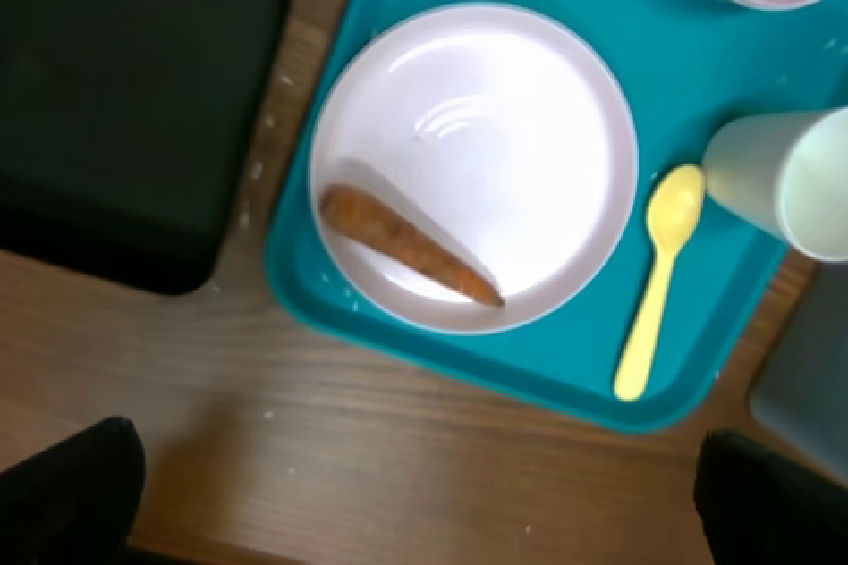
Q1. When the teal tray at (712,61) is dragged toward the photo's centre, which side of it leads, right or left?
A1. left

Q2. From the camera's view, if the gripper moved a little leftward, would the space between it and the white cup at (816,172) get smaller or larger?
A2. larger

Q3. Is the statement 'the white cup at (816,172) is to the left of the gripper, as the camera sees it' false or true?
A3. false

